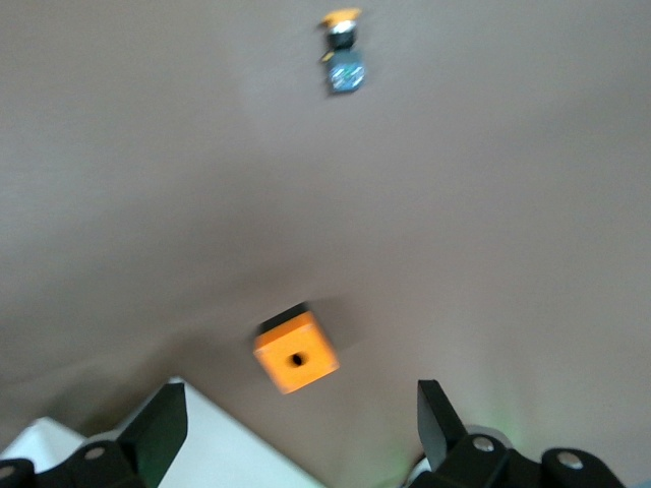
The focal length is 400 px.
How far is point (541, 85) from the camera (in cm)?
48.1
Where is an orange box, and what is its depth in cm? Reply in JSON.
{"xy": [295, 353], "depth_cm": 51.2}
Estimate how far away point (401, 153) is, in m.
0.488
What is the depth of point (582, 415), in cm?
67.0
